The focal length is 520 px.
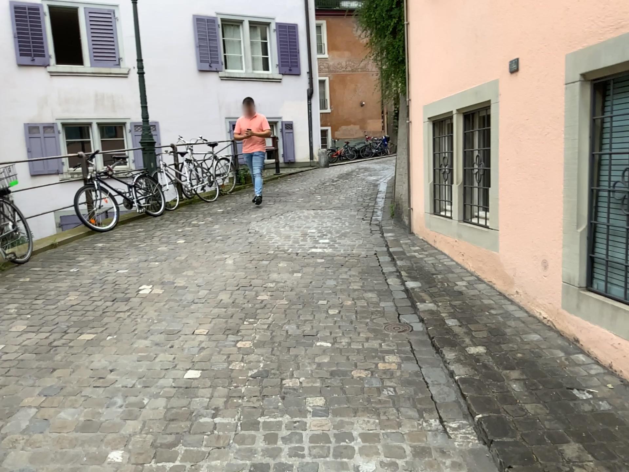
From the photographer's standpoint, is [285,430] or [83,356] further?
[83,356]

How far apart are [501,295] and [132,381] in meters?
2.52

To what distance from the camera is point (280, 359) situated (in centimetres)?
298

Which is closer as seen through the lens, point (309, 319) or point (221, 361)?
point (221, 361)

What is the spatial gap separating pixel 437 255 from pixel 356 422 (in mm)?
2845

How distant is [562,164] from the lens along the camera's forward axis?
2.91m

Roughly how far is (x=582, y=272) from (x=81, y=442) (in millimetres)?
2593

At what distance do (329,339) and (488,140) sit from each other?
200 cm

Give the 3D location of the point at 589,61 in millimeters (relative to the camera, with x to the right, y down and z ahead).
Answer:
(1407, -876, 2617)

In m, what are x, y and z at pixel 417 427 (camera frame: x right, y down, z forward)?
(0.48, 0.85, 2.32)

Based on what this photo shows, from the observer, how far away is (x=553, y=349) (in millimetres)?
2855

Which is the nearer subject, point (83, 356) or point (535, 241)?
point (83, 356)

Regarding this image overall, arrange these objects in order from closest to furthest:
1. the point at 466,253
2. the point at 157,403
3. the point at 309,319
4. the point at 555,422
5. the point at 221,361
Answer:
the point at 555,422, the point at 157,403, the point at 221,361, the point at 309,319, the point at 466,253

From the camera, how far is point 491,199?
3879mm

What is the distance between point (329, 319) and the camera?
355cm

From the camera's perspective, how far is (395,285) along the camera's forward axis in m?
4.18

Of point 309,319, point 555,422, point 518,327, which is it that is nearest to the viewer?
point 555,422

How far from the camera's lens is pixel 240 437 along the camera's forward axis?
225 cm

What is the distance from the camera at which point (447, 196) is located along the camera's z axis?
16.2ft

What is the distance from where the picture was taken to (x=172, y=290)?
4.23 m

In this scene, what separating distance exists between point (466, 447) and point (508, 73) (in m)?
2.45

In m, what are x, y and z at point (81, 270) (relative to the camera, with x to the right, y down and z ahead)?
(-2.11, 0.32, 4.83)

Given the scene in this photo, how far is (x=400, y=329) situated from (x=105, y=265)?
120 inches
